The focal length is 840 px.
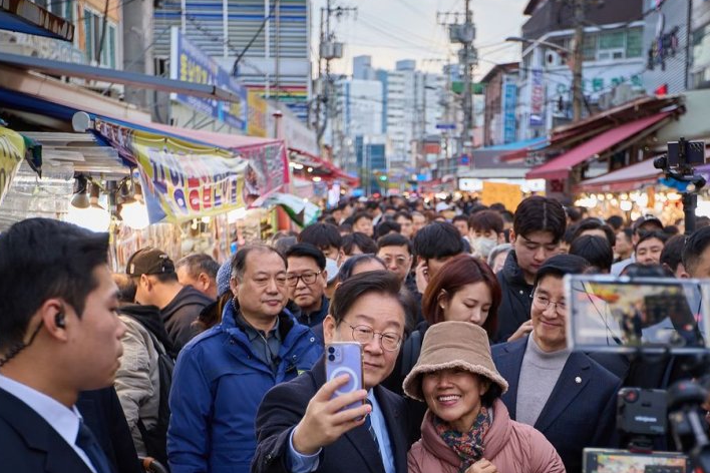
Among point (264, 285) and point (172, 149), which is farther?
point (172, 149)

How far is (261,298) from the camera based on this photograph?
4.43m

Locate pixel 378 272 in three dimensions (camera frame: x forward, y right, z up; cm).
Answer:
(324, 9, -14)

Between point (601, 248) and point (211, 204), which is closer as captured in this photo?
point (601, 248)

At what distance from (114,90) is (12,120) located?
643 centimetres

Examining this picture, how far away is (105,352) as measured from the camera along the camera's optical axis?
6.91 feet

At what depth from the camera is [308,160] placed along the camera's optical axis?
78.5 ft

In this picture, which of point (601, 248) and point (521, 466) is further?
point (601, 248)

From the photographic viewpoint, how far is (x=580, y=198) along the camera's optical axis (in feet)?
82.3

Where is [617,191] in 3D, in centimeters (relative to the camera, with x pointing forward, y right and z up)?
(1810, 571, 97)

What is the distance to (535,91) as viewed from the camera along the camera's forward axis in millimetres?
45429

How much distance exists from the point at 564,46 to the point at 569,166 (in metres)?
35.4

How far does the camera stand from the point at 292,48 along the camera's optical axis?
4074 cm

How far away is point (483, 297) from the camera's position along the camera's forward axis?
428 centimetres

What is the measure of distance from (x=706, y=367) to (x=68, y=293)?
144 centimetres

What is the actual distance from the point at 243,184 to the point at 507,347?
6454 millimetres

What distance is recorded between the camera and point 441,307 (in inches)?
170

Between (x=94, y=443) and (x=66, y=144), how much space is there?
4.60 meters

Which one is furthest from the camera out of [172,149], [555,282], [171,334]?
[172,149]

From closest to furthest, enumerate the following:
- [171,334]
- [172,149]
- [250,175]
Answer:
[171,334]
[172,149]
[250,175]

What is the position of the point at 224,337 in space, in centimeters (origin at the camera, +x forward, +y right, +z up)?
(427, -66, -51)

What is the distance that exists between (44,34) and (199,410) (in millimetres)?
3012

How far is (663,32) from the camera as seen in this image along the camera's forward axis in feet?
95.4
